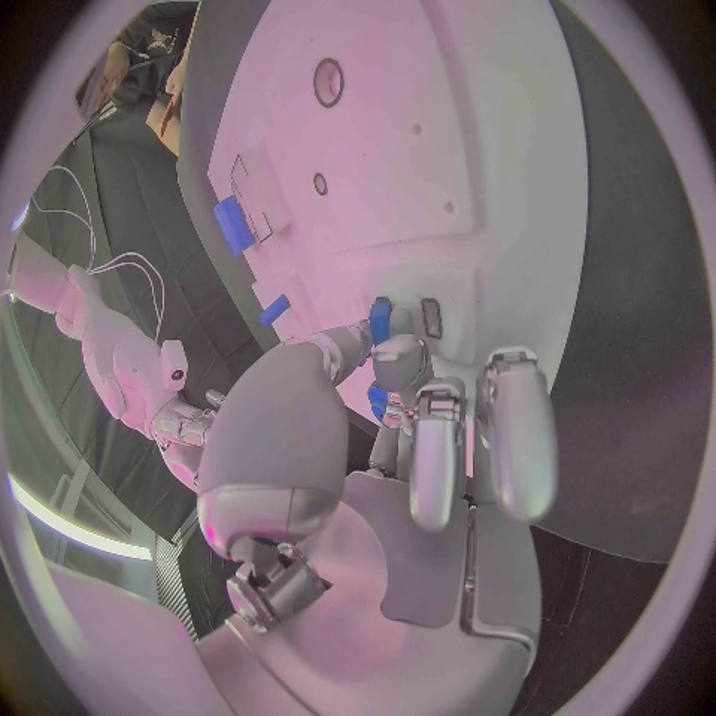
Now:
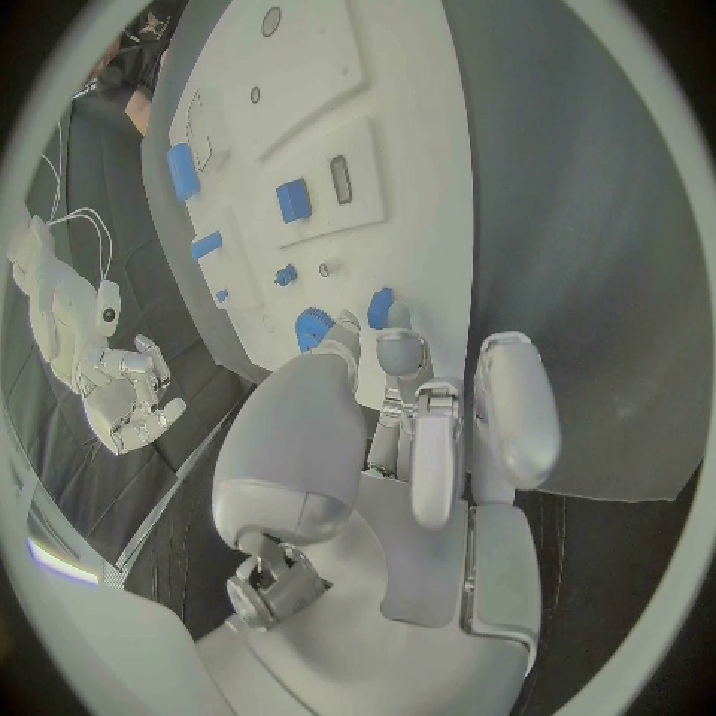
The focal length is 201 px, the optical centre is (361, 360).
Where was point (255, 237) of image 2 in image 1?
[328, 312]
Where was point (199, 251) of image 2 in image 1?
[269, 316]
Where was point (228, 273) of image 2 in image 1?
[297, 327]
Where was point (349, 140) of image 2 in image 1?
[445, 284]
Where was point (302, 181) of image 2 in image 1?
[387, 299]
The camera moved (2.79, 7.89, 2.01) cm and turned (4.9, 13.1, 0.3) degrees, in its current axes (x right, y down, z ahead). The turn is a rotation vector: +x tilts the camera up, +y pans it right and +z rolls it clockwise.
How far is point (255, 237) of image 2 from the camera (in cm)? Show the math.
In image 1: (328, 312)
Lens distortion: too large to triangulate
Depth by eye ≈ 17.8 cm
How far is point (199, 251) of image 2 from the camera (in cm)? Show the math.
In image 1: (269, 316)
Lens distortion: too large to triangulate
Depth by eye ≈ 17.2 cm
